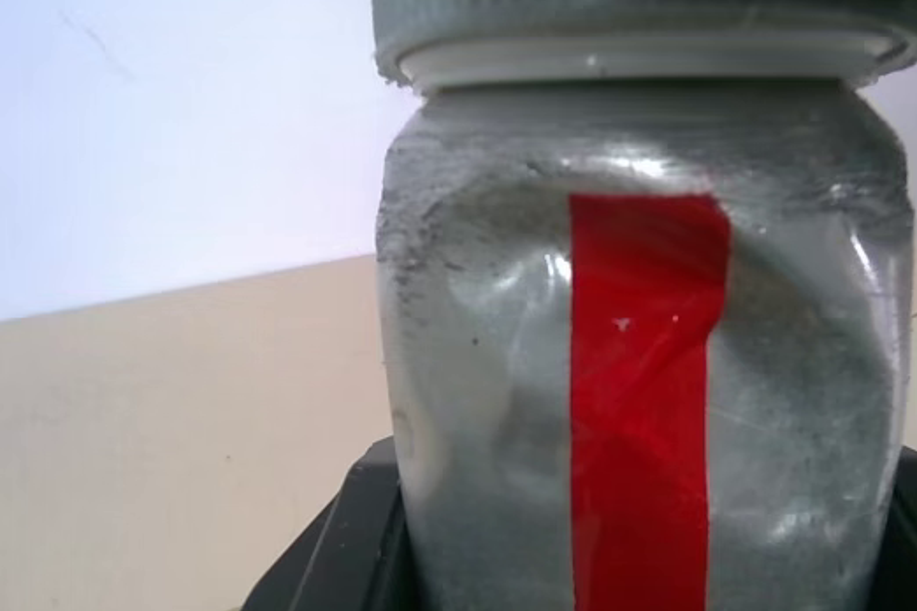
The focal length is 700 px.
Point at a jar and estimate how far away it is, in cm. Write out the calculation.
Position in the image: (643, 457)
Edges: (392, 397), (902, 401)
Size in the image = sqrt((902 - 392)^2 + (401 - 397)^2) = 510 px
True size ≈ 4.6 cm
Distance = focal length * true size / size in the image = 700 * 4.6 / 510 = 6.3 cm
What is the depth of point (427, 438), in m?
0.062
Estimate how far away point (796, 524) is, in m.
0.061
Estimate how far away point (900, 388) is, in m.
0.061
